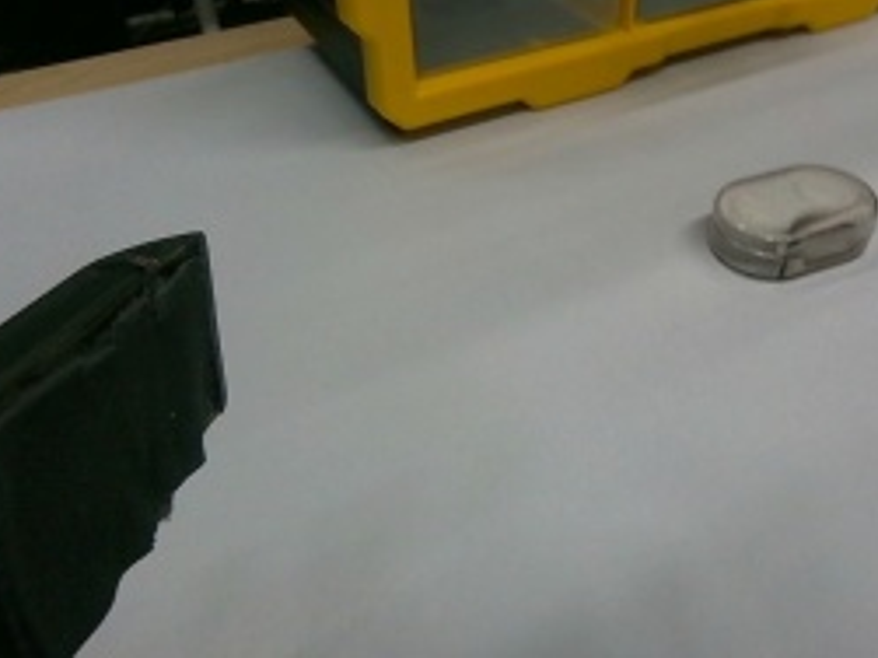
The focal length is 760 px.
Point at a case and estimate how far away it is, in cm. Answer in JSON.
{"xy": [795, 222], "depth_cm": 27.0}
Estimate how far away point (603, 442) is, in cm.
21.6
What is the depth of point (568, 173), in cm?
32.7
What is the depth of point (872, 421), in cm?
22.3
